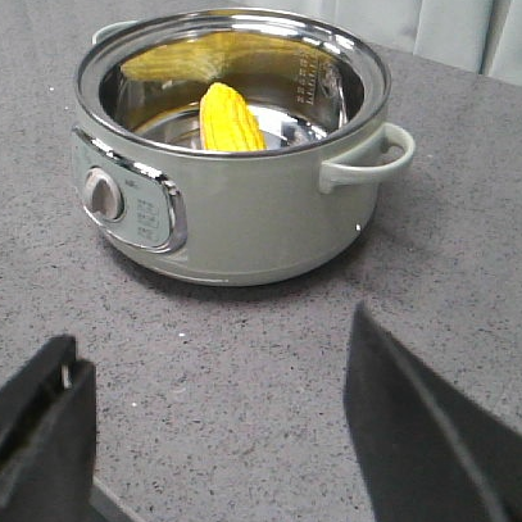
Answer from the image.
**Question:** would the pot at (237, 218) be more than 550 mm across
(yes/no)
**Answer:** No

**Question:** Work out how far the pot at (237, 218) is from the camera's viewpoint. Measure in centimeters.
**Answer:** 41.6

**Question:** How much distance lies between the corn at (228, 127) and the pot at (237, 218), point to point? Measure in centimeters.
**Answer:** 10.4

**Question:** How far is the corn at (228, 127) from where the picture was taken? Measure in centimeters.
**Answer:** 49.4

